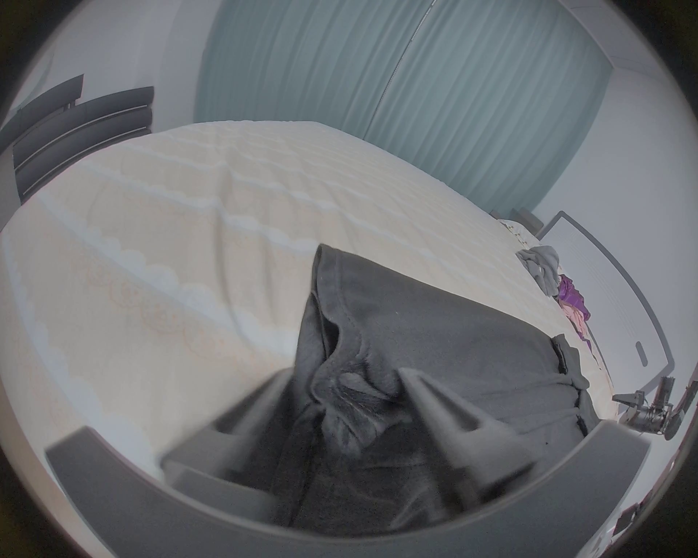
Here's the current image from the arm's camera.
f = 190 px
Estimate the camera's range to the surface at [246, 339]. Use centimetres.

About 8.4 cm.

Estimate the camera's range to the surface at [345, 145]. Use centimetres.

About 57.3 cm.

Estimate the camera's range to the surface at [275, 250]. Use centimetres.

About 13.0 cm.

